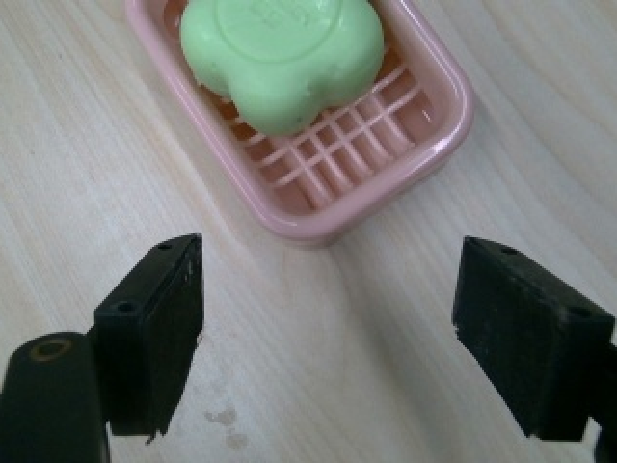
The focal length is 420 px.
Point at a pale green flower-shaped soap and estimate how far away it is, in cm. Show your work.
Position in the image: (284, 54)
Endpoints: (189, 67), (378, 67)
Span in the image = 378 - 189 = 189 px
Real span ~ 6.0 cm
Depth = focal length * real span / span in the image = 420 * 6.0 / 189 = 13.3 cm
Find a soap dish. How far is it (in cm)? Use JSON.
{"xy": [315, 178], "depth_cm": 15.6}
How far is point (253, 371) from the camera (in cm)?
16.9
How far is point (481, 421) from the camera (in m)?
0.159
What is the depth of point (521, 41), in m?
0.167
